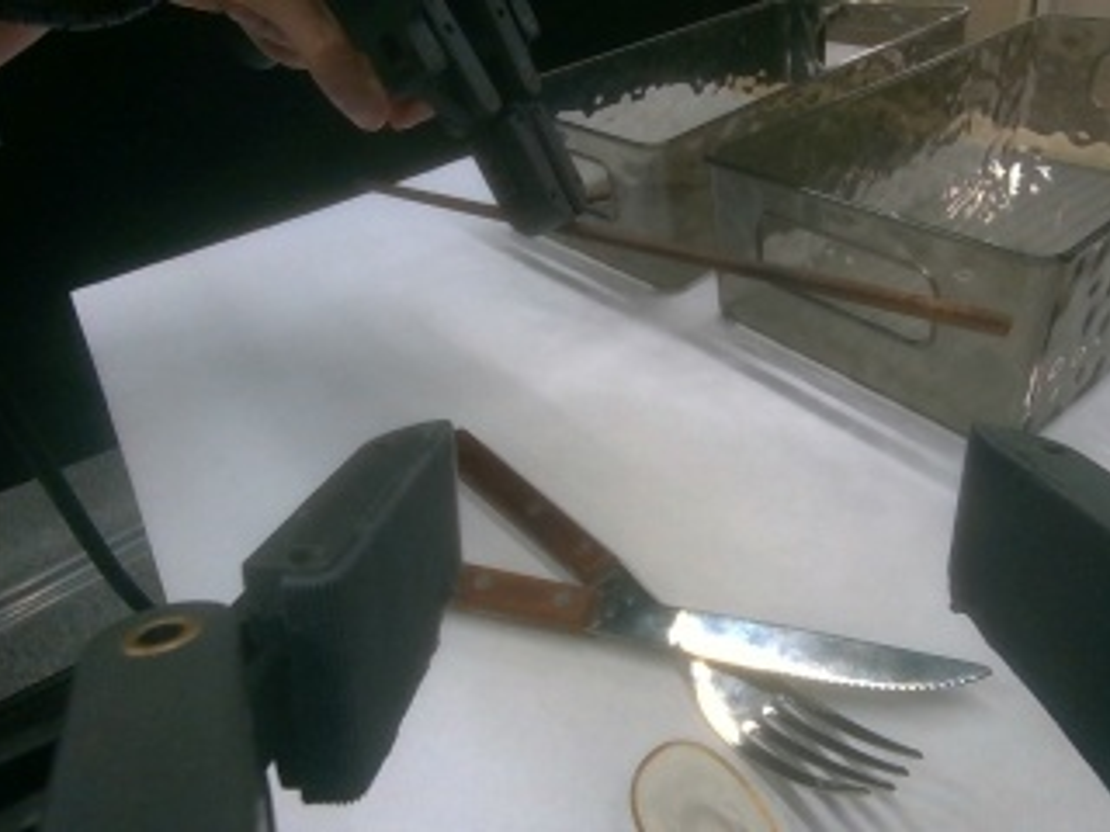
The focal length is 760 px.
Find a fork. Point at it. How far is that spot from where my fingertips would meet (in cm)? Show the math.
Where the fingertips would meet: pixel (697, 460), depth ≈ 11.2 cm
Fork: pixel (778, 726), depth ≈ 19.6 cm
Ahead = object depth - fingertip depth = 19.6 - 11.2 = 8.4 cm
Right of the fingertips ≈ 2.8 cm
Down from the fingertips ≈ 7.4 cm
Straight-line distance = √(ahead² + right² + down²) = √(8.4² + 2.8² + 7.4²) = 11.5 cm
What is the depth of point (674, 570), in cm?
24.3
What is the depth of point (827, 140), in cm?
35.5
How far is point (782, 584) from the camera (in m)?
0.23
